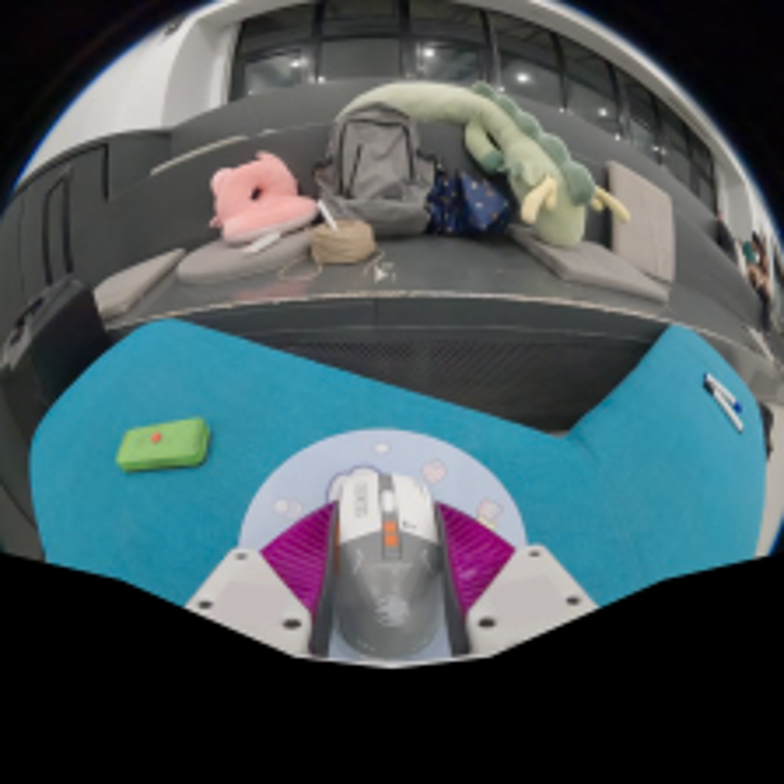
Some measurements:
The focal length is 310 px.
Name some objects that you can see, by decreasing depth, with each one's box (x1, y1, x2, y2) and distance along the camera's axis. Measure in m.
- pink plush pillow: [210, 154, 318, 245]; 0.762 m
- navy blue patterned bag: [427, 168, 511, 238]; 0.750 m
- gray backpack: [315, 105, 434, 238]; 0.676 m
- gray seat cushion: [508, 224, 668, 304]; 0.667 m
- beige woven basket: [308, 220, 374, 262]; 0.609 m
- gray seat cushion: [175, 231, 312, 284]; 0.607 m
- green case: [116, 416, 210, 472]; 0.216 m

